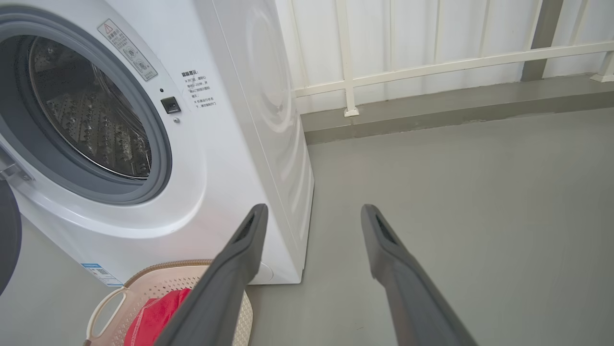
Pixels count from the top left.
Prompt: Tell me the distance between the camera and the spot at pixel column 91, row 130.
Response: 56.1 cm.

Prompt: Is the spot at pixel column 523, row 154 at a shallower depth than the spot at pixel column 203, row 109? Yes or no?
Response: No.

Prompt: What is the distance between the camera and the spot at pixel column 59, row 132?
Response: 46.6 cm.

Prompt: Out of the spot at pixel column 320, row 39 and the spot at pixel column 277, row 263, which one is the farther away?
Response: The spot at pixel column 320, row 39.

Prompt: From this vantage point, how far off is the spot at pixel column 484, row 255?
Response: 52.7 cm.

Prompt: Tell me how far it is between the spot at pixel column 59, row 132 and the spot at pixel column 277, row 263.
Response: 53.0 cm.

